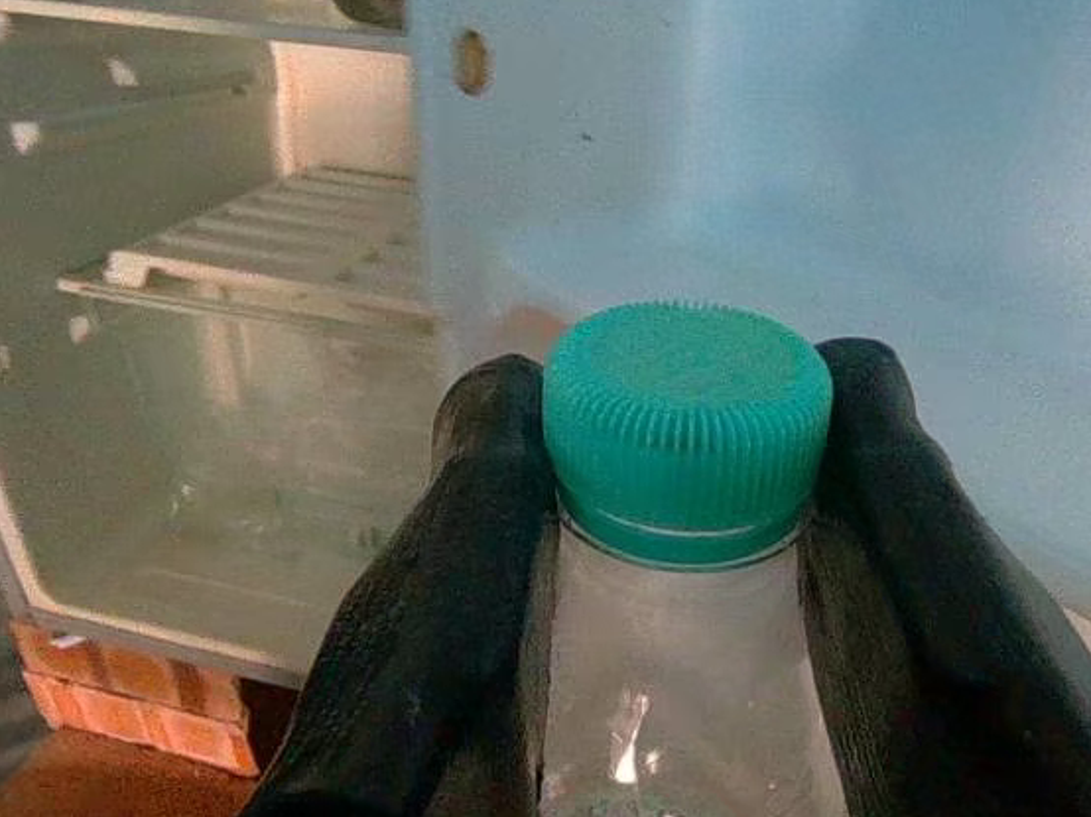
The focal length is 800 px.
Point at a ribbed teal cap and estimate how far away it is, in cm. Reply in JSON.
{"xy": [686, 412], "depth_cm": 7.3}
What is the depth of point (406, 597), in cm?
6.2
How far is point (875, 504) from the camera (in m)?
0.069
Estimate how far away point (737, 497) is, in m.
0.076
